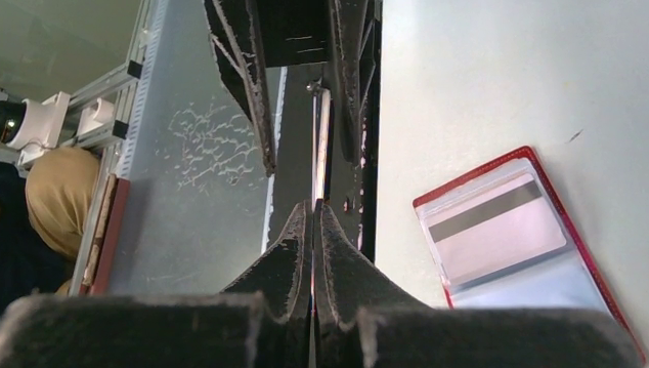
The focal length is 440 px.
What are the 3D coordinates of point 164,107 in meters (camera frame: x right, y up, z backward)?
(-0.263, 0.126, -0.715)

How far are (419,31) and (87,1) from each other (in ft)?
4.568

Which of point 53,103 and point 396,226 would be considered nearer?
point 396,226

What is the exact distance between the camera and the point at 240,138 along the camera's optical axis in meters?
0.563

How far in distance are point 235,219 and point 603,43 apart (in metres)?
0.399

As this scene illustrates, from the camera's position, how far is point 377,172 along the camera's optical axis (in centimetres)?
42.3

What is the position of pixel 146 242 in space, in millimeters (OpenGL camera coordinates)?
(-255, -83, -632)

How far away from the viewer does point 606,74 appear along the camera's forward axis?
319 mm

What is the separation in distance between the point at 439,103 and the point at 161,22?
63.4 cm

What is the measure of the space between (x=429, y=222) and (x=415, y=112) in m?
0.117

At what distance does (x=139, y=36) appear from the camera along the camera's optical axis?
0.862 m

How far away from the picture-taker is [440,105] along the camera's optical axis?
1.311 feet

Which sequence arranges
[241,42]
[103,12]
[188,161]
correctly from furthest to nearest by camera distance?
1. [103,12]
2. [188,161]
3. [241,42]

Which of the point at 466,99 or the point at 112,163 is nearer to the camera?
the point at 466,99

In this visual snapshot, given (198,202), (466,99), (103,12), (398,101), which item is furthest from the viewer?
(103,12)

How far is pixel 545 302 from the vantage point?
0.297 metres

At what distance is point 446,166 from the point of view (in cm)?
37.9

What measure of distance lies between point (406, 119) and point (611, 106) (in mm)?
165

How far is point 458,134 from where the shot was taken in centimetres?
38.1

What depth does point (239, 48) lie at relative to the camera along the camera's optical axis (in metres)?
0.166

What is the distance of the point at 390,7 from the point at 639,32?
9.30 inches

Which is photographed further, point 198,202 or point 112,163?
point 112,163

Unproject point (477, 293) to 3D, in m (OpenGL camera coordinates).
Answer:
(0.111, -0.079, -0.325)
